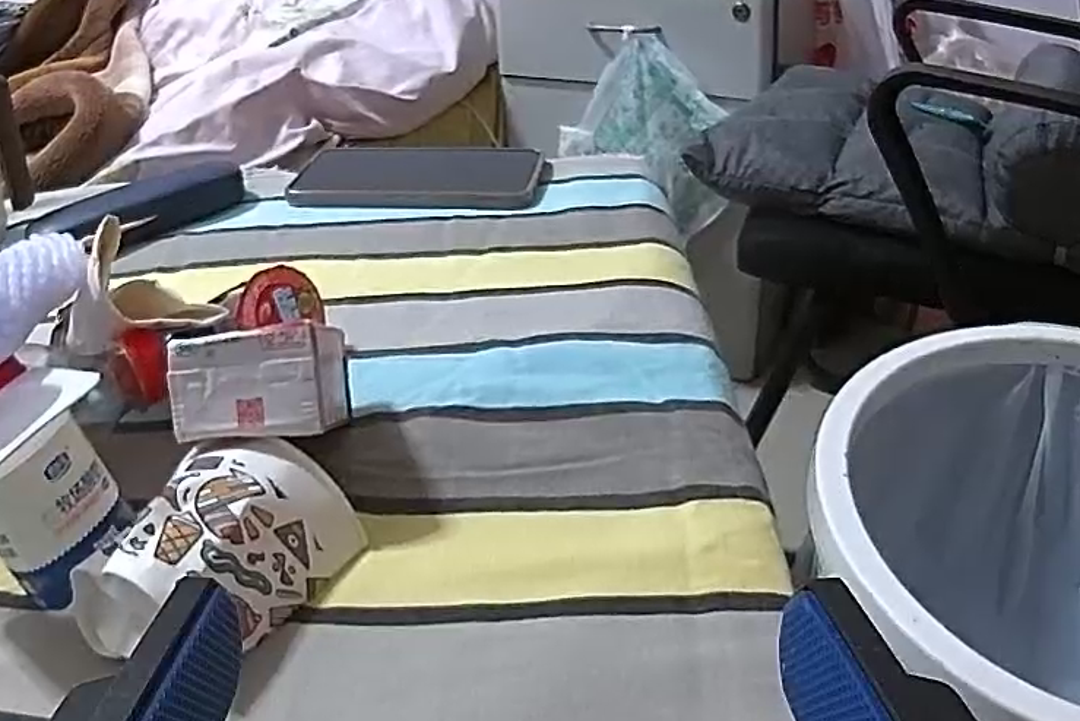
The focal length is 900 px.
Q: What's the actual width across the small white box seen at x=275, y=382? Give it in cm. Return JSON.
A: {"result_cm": 3.4}
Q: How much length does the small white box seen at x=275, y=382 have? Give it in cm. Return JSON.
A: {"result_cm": 5.9}
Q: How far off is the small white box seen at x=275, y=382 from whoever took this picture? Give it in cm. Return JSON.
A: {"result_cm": 28.0}
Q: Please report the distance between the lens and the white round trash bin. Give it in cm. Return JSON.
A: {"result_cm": 36.5}
